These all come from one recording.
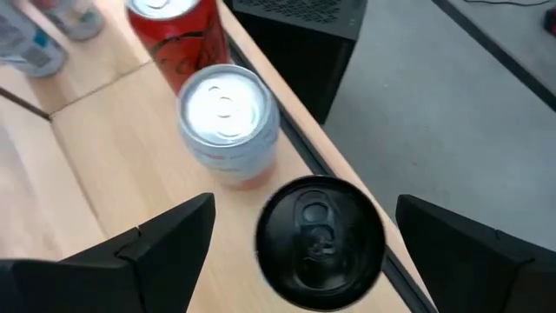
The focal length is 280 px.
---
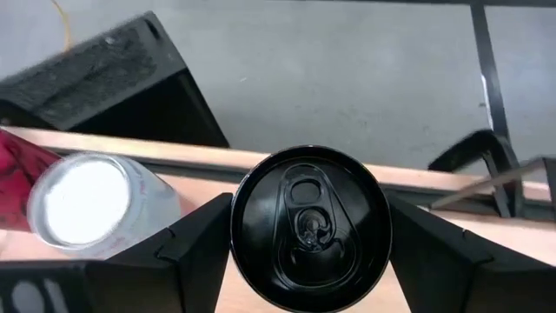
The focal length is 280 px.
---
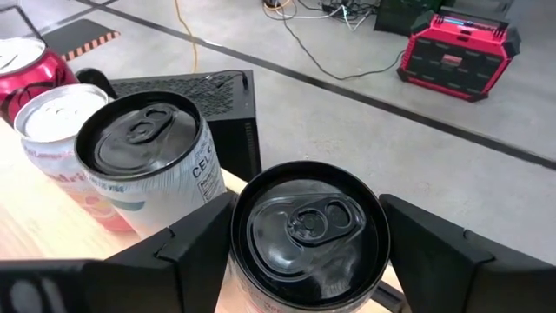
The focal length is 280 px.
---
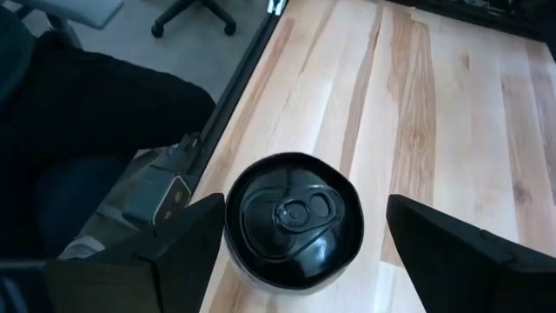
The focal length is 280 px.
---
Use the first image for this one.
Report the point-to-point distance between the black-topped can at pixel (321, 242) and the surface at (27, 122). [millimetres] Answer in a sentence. A straight line from the black-topped can at pixel (321, 242) to the surface at (27, 122) would be 400 mm long.
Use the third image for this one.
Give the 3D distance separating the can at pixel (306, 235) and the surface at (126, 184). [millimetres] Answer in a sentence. The actual distance between the can at pixel (306, 235) and the surface at (126, 184) is close to 74 mm.
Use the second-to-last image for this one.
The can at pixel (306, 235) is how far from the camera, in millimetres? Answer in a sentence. The depth of the can at pixel (306, 235) is 93 mm.
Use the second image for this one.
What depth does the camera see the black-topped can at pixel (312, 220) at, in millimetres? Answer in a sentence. The depth of the black-topped can at pixel (312, 220) is 98 mm.
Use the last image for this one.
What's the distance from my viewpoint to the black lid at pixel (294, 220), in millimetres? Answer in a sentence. The black lid at pixel (294, 220) sits 109 mm from the camera.
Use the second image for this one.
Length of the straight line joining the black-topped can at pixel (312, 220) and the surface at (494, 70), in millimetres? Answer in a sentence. The distance of the black-topped can at pixel (312, 220) from the surface at (494, 70) is about 1649 mm.
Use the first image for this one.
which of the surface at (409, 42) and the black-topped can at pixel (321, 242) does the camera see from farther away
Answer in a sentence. Of the surface at (409, 42) and the black-topped can at pixel (321, 242), the one farther from the camera is the surface at (409, 42).
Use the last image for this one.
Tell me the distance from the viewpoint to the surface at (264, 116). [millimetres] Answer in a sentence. From the lens, the surface at (264, 116) is about 322 mm away.
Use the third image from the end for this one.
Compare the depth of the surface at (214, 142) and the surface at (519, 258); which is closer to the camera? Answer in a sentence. Weighing the surface at (214, 142) against the surface at (519, 258) for camera distance, the nearer is the surface at (519, 258).
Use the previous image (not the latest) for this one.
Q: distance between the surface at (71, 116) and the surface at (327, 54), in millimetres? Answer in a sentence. The distance from the surface at (71, 116) to the surface at (327, 54) is 2078 mm.
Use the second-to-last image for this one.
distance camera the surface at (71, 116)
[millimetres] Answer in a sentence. The z-distance from the camera to the surface at (71, 116) is 178 mm.
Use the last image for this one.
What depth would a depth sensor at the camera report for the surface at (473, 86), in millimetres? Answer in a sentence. The range from the camera to the surface at (473, 86) is 372 mm.
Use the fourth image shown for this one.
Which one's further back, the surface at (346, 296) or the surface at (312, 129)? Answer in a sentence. Of the pair the surface at (346, 296) and the surface at (312, 129), the one farther out is the surface at (312, 129).
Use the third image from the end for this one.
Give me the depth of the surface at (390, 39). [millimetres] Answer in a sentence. From where the picture was taken, the surface at (390, 39) is about 1431 mm away.
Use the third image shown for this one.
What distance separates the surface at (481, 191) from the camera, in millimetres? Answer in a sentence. The image puts the surface at (481, 191) at a depth of 1290 mm.
